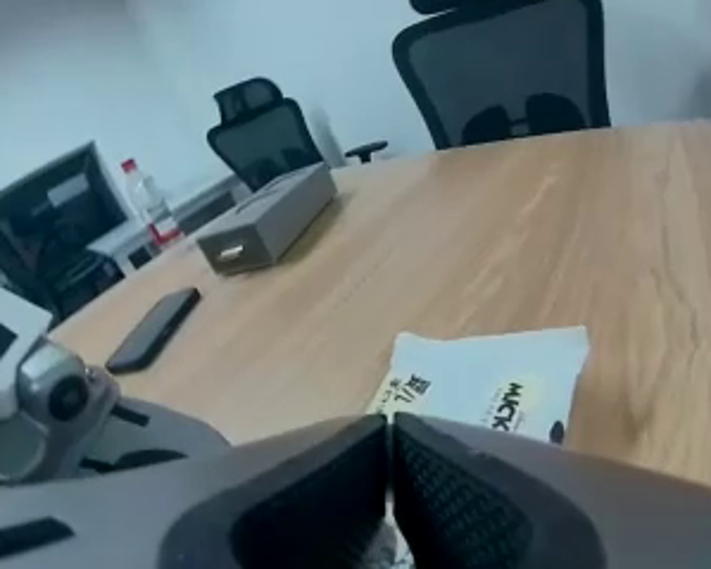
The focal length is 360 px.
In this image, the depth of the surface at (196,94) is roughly 90.1 in.
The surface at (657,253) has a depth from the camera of 8.3 in.
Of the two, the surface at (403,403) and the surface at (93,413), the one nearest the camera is the surface at (93,413).
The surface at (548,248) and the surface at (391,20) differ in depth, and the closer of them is the surface at (548,248).
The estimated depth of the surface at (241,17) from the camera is 66.4 in.
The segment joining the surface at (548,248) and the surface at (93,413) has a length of 12.4 in.
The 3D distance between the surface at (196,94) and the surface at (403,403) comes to 110.5 in.
